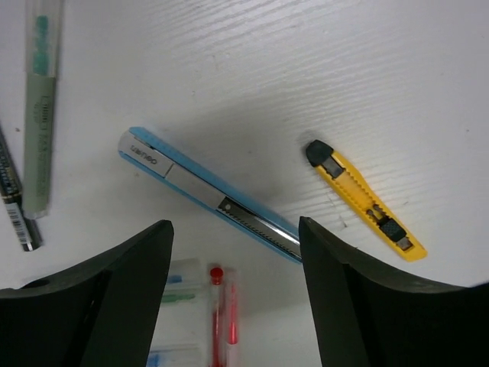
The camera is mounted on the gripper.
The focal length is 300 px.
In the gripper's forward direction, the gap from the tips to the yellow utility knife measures 2.0cm.
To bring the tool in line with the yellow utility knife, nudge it right.
